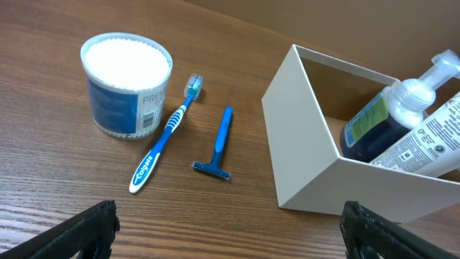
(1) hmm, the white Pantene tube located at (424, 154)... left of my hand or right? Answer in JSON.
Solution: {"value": "right"}
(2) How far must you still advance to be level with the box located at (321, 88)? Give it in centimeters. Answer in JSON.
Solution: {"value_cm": 28.3}
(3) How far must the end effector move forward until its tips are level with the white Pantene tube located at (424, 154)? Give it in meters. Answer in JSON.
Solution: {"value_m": 0.140}
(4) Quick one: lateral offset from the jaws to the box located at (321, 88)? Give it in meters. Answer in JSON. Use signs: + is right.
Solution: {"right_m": 0.142}
